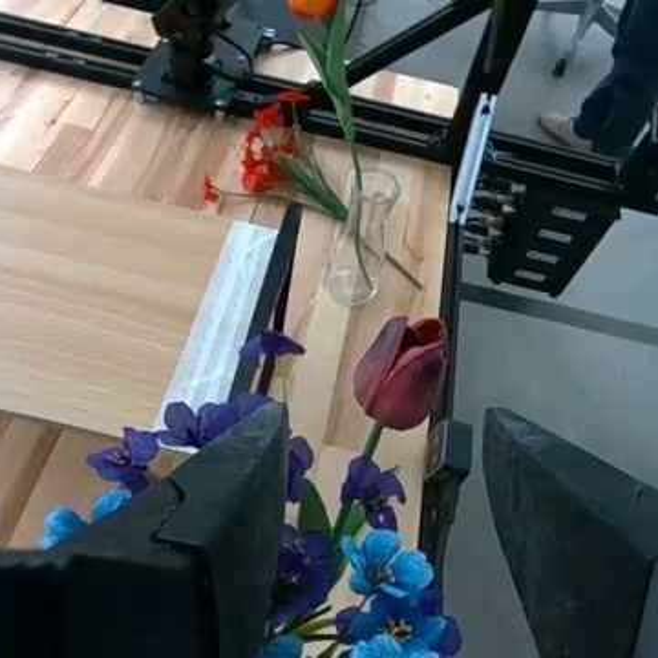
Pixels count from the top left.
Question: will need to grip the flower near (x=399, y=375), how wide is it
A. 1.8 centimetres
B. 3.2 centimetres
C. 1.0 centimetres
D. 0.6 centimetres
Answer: B

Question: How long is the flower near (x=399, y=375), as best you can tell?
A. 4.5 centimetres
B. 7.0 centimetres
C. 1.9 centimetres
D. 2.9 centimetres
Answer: A

